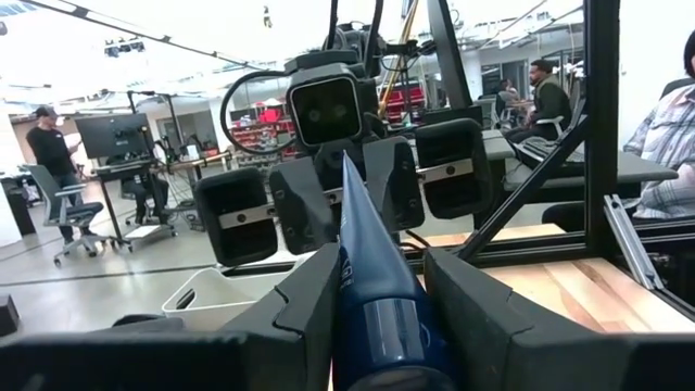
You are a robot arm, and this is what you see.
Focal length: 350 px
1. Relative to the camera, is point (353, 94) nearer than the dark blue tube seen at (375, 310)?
No
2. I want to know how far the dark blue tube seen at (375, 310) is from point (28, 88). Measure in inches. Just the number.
224.9
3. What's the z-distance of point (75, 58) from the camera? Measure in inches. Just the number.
166.3
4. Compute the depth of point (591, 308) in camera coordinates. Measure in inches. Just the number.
17.9
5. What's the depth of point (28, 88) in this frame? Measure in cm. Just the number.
411.5
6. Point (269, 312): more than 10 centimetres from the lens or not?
No
